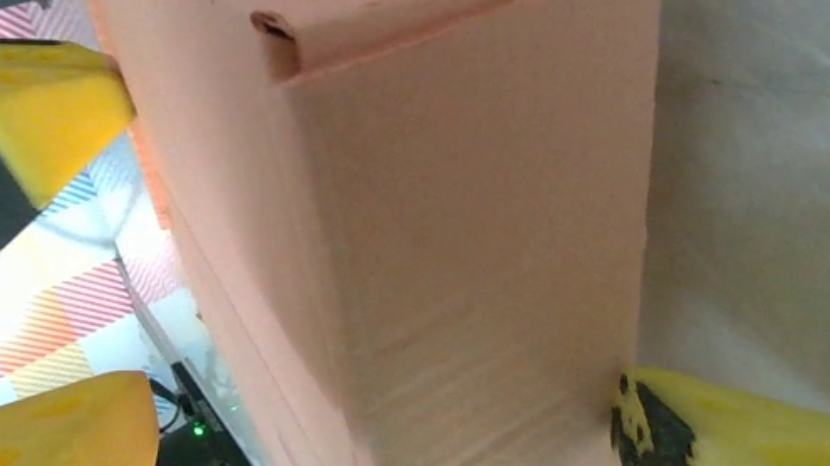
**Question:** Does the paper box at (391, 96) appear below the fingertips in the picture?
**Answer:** no

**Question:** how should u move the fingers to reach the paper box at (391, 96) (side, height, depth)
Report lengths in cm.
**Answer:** 0.0 to the right, 5.1 up and 1.3 back

